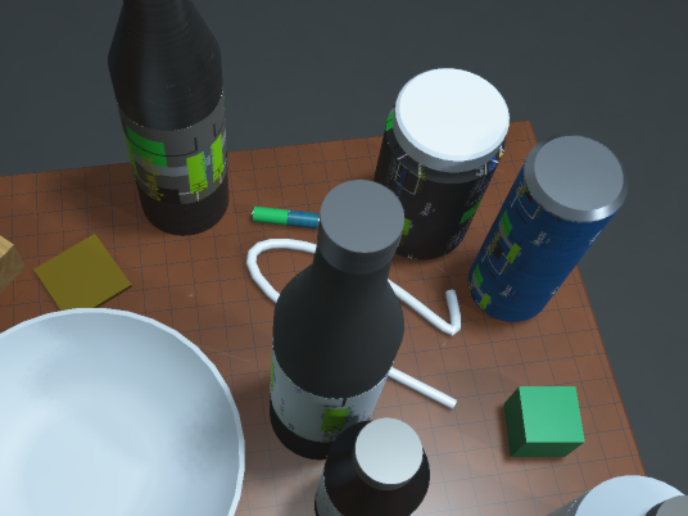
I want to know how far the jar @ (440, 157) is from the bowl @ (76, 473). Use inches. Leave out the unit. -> 10.7
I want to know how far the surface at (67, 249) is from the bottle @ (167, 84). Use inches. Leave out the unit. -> 6.5
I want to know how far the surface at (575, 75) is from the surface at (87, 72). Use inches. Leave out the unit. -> 35.9
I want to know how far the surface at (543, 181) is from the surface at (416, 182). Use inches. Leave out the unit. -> 3.0
